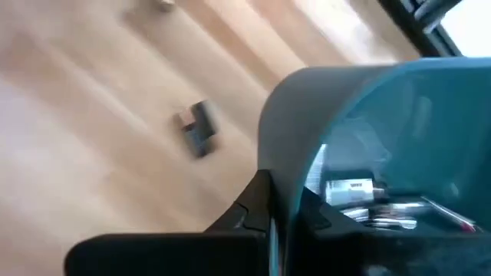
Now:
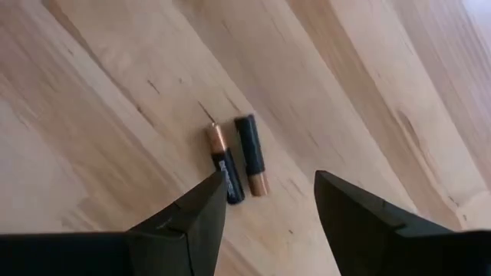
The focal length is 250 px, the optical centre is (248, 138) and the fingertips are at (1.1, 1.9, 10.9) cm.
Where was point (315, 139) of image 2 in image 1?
[248, 110]
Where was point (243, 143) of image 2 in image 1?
[204, 118]
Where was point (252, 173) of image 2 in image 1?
[210, 135]
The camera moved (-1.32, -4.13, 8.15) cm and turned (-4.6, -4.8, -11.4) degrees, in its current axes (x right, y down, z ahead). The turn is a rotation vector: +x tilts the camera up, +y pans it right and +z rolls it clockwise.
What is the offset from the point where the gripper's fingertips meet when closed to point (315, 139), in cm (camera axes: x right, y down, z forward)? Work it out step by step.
Same point in image 1: (248, 110)
Lens distortion: small
With the camera's turn undone = (248, 110) rotated by (4.6, 4.8, 11.4) degrees = (277, 92)
Shift in y = 92 - 139 = -47 px
Pixels from centre = 92 - 138 = -46 px
Depth = (focal length · move down - pixels from centre · move ahead) / shift = (250 · (-4.13) - (-46) · 8.15) / (-47) = (-1032.5 - (-374.9)) / (-47) = -657.6 / (-47) = 14.0 cm
Right of the camera = (x - centre x) · depth / focal length = (315 - 248) · 14.0 / 250 = 3.8 cm
Down from the camera = (y - centre y) · depth / focal length = (139 - 138) · 14.0 / 250 = 0.1 cm
From the fingertips = (right, down, depth) - fingertips = (3.8, 0.1, 14.0) - (1.1, 1.9, 10.9) = (2.7, -1.8, 3.1) cm
Between the fingers? no
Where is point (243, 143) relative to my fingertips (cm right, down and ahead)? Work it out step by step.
Same point in image 1: (204, 118)
Lens distortion: small
With the camera's turn undone = (204, 118) rotated by (4.6, 4.8, 11.4) degrees = (232, 92)
Shift in y = 92 - 143 = -51 px
Pixels from centre = 92 - 138 = -46 px
Depth = (focal length · move down - pixels from centre · move ahead) / shift = (250 · (-4.13) - (-46) · 8.15) / (-51) = (-1032.5 - (-374.9)) / (-51) = -657.6 / (-51) = 12.9 cm
Right of the camera = (x - centre x) · depth / focal length = (243 - 248) · 12.9 / 250 = -0.3 cm
Down from the camera = (y - centre y) · depth / focal length = (143 - 138) · 12.9 / 250 = 0.3 cm
From the fingertips = (right, down, depth) - fingertips = (-0.3, 0.3, 12.9) - (1.1, 1.9, 10.9) = (-1.4, -1.6, 2.0) cm
Between the fingers? no
